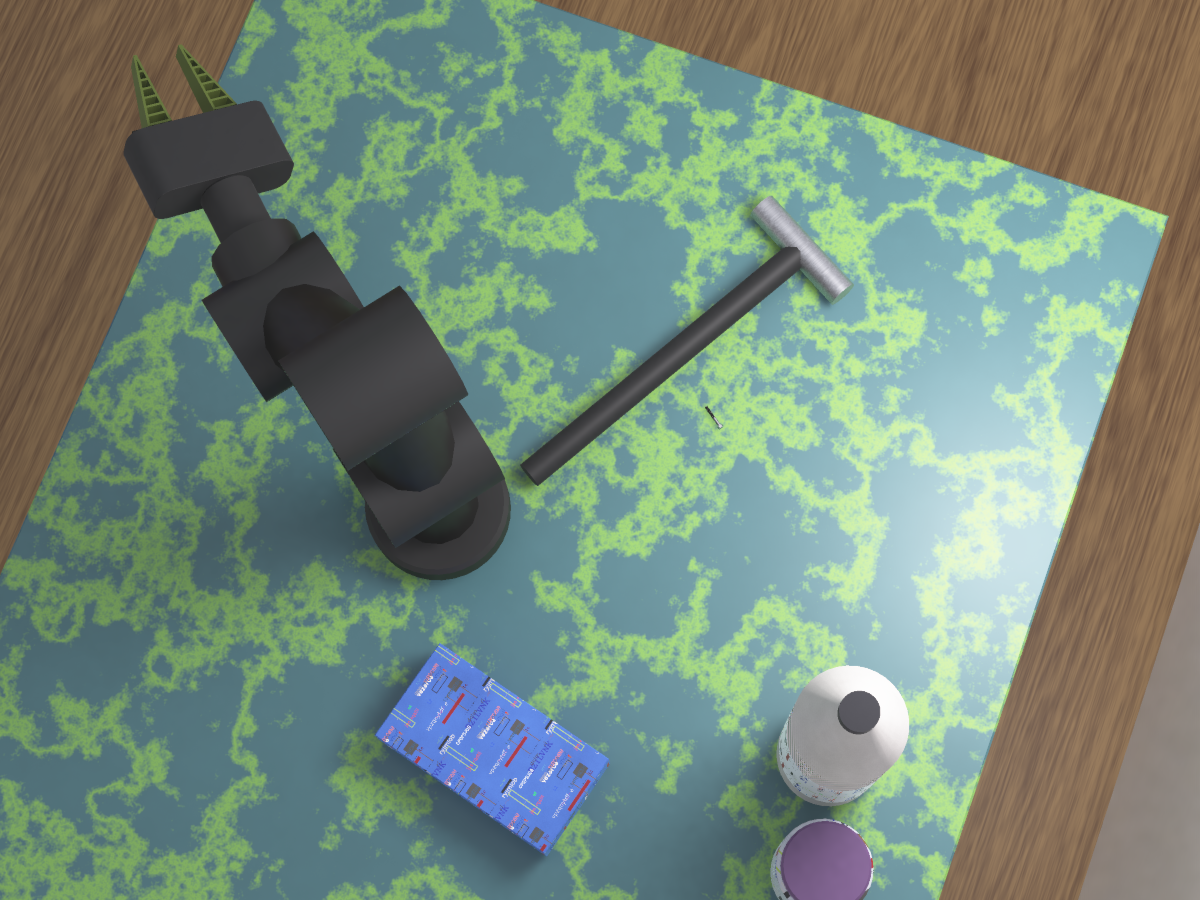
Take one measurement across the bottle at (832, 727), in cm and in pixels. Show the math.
Physical span: about 8.4 cm
Opposite edges: (800, 695), (880, 775)
Span in pixels = sqrt((880 - 800)^2 + (775 - 695)^2) = 113 px
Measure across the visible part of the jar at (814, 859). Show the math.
Physical span: about 8.0 cm
Opposite edges: (772, 859), (871, 859)
Span in pixels = 871 - 772 = 99 px
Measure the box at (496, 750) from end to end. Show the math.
Physical span: about 17.6 cm
Opposite edges: (407, 689), (579, 808)
Span in pixels = sqrt((579 - 407)^2 + (808 - 689)^2) = 209 px
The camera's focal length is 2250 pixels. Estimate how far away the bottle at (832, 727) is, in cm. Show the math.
Depth = focal length * physical span / span in pixels = 2250 * 8.4 / 113 = 167.3 cm
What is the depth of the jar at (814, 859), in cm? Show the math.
Depth = focal length * physical span / span in pixels = 2250 * 8.0 / 99 = 181.8 cm
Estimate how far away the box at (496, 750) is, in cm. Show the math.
Depth = focal length * physical span / span in pixels = 2250 * 17.6 / 209 = 189.5 cm
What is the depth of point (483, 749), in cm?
189.0
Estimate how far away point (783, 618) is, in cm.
195.2
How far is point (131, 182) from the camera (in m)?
2.967
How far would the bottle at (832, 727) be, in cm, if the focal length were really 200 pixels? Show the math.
Depth = focal length * physical span / span in pixels = 200 * 8.4 / 113 = 14.9 cm
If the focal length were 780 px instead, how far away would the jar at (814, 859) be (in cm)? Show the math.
Depth = focal length * physical span / span in pixels = 780 * 8.0 / 99 = 63.0 cm
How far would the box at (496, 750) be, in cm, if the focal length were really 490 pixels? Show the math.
Depth = focal length * physical span / span in pixels = 490 * 17.6 / 209 = 41.3 cm
